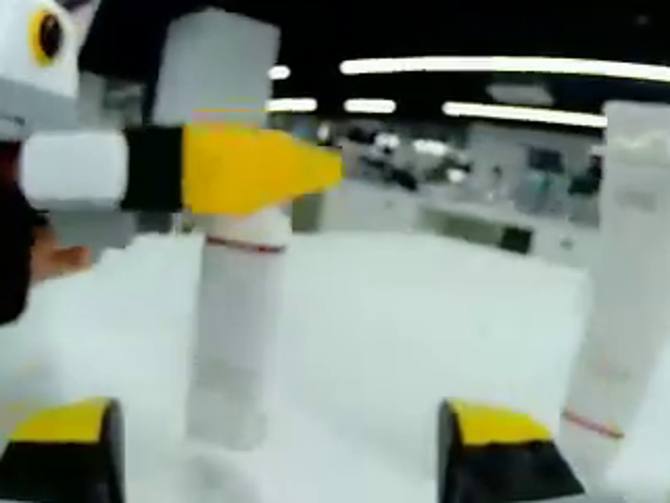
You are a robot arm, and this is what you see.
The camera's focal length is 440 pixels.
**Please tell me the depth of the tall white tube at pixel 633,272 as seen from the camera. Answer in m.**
0.168 metres

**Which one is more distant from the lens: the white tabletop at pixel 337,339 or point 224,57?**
point 224,57

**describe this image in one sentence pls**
A blurry wrist-camera view over a white table with two tall pale packages standing on it, a yellow-tipped device reaching in from the left, and a lit indoor workspace behind.

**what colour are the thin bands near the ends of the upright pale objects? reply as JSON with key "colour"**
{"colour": "red"}

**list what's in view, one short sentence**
Two tall pale boxes or tubes on a white table, a gripper-like device with a yellow tip, two yellow and black gripper fingers, part of a hand, and a blurry room with ceiling lights.

